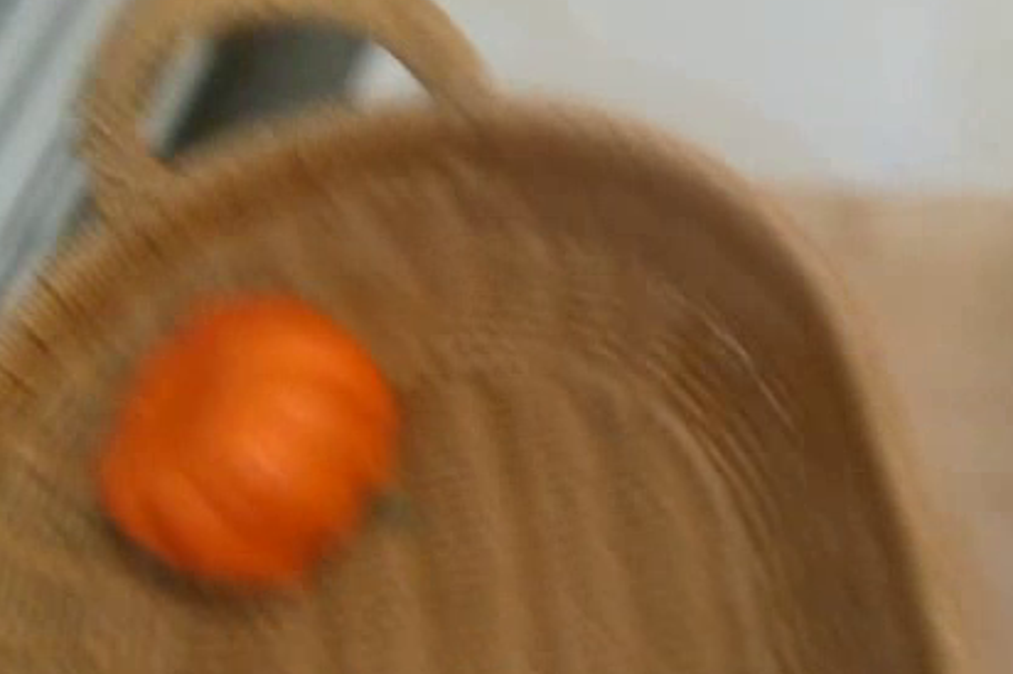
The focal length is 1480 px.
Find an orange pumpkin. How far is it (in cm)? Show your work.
Location: (249, 451)
Edges: (160, 557), (338, 328)
Apparent size = √((338 − 160)² + (557 − 328)²) = 290 px
Physical size ≈ 7.7 cm
Depth = focal length × physical size / apparent size = 1480 × 7.7 / 290 = 39.3 cm
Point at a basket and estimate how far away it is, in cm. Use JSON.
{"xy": [655, 564], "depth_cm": 40.2}
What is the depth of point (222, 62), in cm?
46.7
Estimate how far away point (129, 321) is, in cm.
42.6
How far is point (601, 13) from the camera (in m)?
0.49
